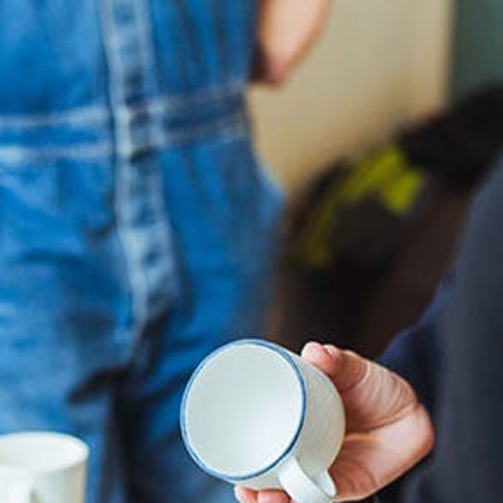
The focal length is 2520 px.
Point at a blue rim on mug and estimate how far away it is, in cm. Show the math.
Location: (289, 443)
Edge pixels: (208, 472), (278, 345)
Size in the image = √((278 - 208)² + (472 - 345)²) = 145 px
Real size ≈ 8.8 cm
Depth = focal length × real size / size in the image = 2520 × 8.8 / 145 = 152.9 cm
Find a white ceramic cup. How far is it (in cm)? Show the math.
Location: (265, 421)
Edge pixels: (198, 366), (335, 488)
Size in the image = √((335 - 198)² + (488 - 366)²) = 183 px
Real size ≈ 11.3 cm
Depth = focal length × real size / size in the image = 2520 × 11.3 / 183 = 155.6 cm
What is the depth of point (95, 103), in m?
2.22
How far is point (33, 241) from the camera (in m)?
2.27
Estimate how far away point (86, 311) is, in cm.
228.7
